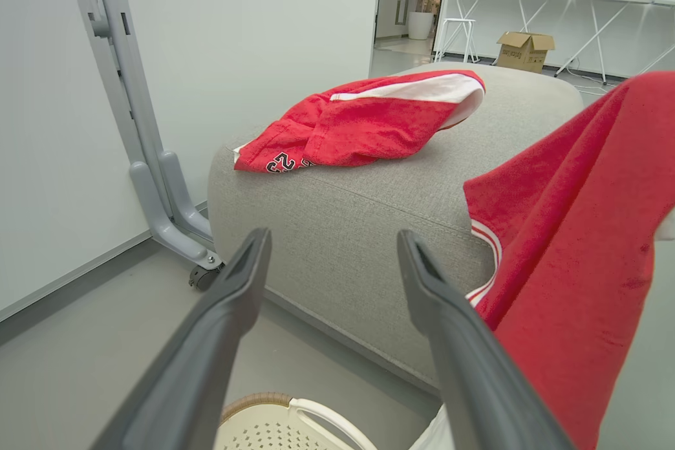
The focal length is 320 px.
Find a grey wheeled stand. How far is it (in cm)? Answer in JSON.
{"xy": [169, 193], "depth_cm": 70.5}
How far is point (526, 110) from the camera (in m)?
0.584
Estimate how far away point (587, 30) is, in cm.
252.0
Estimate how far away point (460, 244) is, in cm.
32.7
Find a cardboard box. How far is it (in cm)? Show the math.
Pixel: (524, 51)
Endpoints: (500, 48), (546, 54)
Size in the image = sqrt((546 - 500)^2 + (54 - 48)^2) = 46 px
Physical size: about 36.2 cm
Depth = focal length * physical size / size in the image = 320 * 36.2 / 46 = 251.8 cm
